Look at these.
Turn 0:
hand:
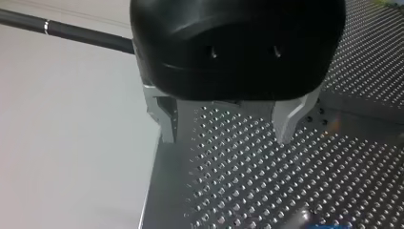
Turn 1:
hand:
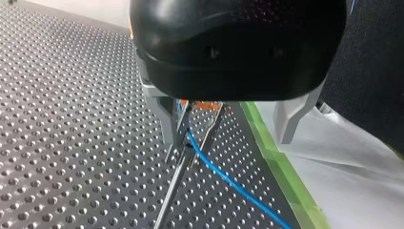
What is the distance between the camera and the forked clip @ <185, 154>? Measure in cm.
Somewhere near 22.7 cm.
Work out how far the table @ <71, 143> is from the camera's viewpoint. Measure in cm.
The table @ <71, 143> sits about 36.3 cm away.
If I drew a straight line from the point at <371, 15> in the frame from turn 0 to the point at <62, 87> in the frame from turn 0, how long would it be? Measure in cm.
My estimate is 97.7 cm.
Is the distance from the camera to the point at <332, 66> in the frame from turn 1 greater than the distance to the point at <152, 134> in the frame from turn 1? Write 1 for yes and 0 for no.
1
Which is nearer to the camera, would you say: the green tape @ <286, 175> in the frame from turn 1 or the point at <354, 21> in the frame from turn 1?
The green tape @ <286, 175> in the frame from turn 1, it seems.
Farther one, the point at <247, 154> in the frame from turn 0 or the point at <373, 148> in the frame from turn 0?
That would be the point at <373, 148> in the frame from turn 0.
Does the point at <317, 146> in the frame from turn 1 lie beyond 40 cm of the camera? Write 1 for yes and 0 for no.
1
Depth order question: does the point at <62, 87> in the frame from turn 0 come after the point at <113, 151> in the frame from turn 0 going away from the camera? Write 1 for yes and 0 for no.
1
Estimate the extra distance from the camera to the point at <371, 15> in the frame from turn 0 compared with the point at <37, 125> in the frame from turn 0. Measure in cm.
Looks like 56.1 cm.
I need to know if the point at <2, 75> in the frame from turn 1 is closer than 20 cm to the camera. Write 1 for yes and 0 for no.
0
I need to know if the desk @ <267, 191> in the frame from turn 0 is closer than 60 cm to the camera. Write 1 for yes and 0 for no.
1
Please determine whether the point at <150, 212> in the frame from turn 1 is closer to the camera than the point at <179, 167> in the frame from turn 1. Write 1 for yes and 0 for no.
0
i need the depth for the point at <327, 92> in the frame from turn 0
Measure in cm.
Somewhere near 59.9 cm.
